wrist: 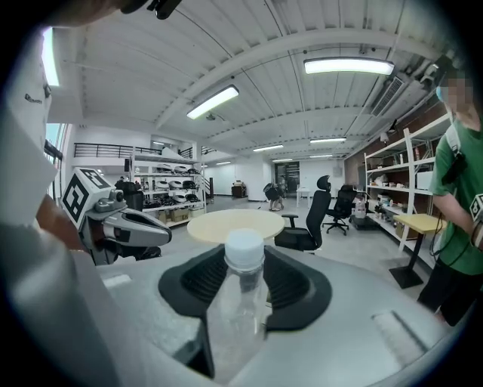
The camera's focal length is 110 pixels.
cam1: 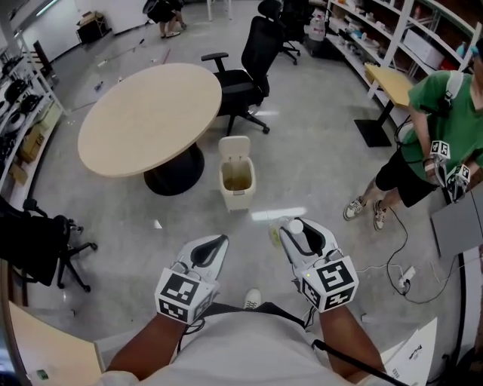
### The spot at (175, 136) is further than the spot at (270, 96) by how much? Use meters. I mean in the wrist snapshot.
About 0.97m

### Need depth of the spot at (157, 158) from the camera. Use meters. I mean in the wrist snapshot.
About 2.27m

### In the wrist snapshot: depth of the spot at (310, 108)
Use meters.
About 2.06m

